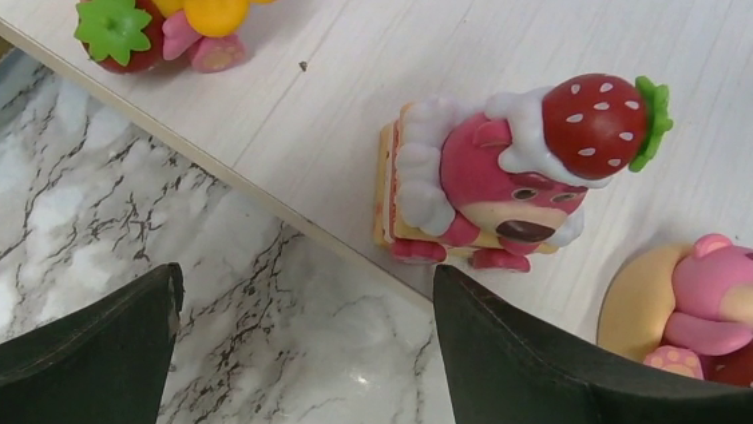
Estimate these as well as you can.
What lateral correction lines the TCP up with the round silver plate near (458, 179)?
round silver plate not visible

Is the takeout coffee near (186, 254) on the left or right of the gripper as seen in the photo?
no takeout coffee in view

Where in the image do you see the strawberry-topped bear, and how far from the camera (in centimeters)?
(512, 173), 11.1 cm

